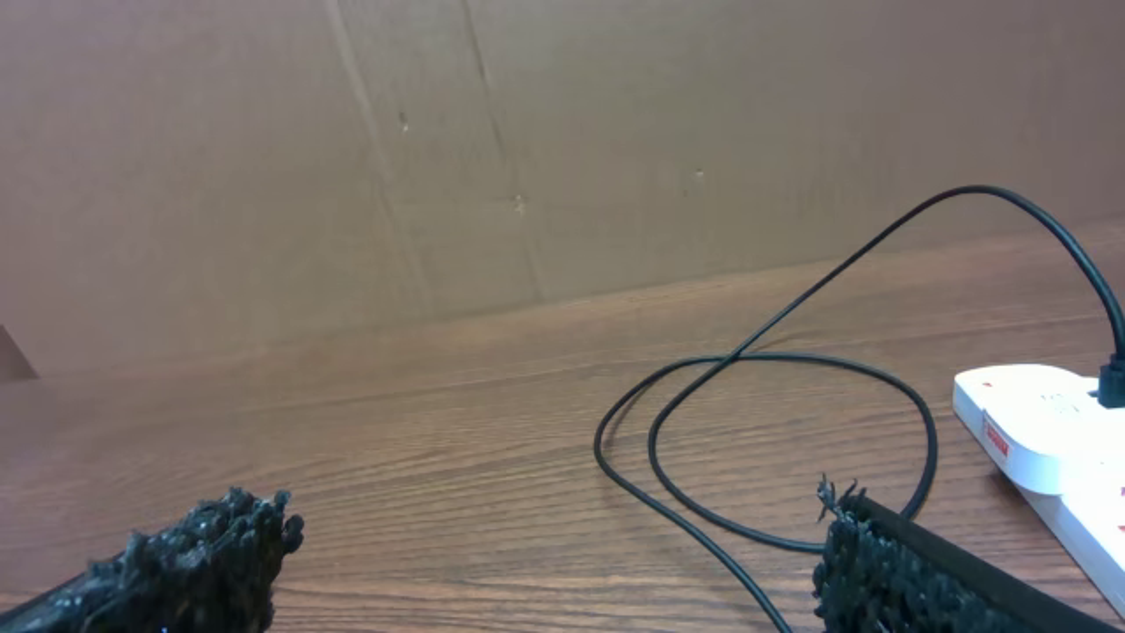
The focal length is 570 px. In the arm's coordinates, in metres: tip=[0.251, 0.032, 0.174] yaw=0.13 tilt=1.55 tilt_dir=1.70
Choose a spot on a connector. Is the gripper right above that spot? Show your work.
Connector: pixel (1111, 378)
Going straight down, the gripper lands: below the image
Error right in the image ≈ 0.222 m
Error up in the image ≈ 0.141 m
Image right, in the arm's axes = (cos(yaw), sin(yaw)) = (cos(0.13), sin(0.13)) = (0.992, 0.130)
Image up, in the arm's axes = (-sin(yaw), cos(yaw)) = (-0.130, 0.992)
Move = error right · image right + error up · image up = 0.222 · (0.992, 0.130) + 0.141 · (-0.130, 0.992) = (0.202, 0.169) m
Target = tip + move = (0.251, 0.032) + (0.202, 0.169) = (0.453, 0.201) m
Distance to move = √(0.202² + 0.169²) = 0.263 m
Lined up (within 0.02 m)? 0.263 ≥ 0.02, so no
